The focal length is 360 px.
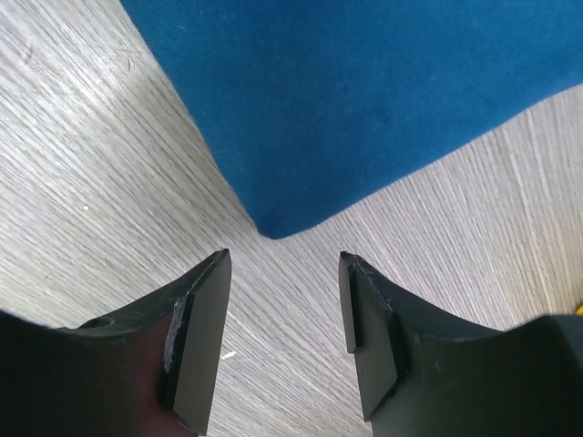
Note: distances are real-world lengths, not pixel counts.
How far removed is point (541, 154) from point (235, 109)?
6.60 inches

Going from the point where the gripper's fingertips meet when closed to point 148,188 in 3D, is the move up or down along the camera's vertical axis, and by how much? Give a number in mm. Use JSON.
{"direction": "up", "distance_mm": 30}

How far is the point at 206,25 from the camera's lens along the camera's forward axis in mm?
115

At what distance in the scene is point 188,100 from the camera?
130 millimetres

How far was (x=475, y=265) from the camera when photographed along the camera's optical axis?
0.722ft

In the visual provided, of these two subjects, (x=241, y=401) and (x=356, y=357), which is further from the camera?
(x=241, y=401)

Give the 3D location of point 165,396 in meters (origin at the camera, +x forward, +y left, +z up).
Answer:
(0.075, 0.027, -0.038)

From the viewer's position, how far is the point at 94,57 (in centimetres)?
12.1

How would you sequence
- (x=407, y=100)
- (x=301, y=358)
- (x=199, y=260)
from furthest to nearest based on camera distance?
(x=301, y=358) → (x=199, y=260) → (x=407, y=100)

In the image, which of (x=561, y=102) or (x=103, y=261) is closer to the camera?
(x=103, y=261)

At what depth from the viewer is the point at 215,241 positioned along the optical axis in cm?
16.5

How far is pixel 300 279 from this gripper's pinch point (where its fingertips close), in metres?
0.043

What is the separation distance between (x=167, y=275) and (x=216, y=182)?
0.052m

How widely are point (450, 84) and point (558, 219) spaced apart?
13.8 centimetres

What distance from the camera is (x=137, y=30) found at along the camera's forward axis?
4.74 inches

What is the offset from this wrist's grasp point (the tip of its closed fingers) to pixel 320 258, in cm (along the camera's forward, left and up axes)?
(3.6, -1.7, -0.3)

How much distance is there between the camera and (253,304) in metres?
0.189

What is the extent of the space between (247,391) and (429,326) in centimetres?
17.9

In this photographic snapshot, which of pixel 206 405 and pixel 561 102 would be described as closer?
pixel 206 405

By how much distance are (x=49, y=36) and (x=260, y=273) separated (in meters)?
0.126

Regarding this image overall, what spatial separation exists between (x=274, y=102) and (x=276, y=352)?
14.5cm

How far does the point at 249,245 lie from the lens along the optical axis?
0.171 metres

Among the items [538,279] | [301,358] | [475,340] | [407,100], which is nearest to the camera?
[475,340]

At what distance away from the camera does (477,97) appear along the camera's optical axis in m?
0.154

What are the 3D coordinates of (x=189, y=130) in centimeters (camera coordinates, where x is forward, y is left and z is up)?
(14.0, 4.1, 3.4)

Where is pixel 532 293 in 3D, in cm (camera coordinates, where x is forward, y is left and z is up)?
(25.0, -17.0, -5.3)

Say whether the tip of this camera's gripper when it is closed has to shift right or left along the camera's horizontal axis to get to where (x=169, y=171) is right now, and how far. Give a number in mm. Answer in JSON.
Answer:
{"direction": "left", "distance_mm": 47}
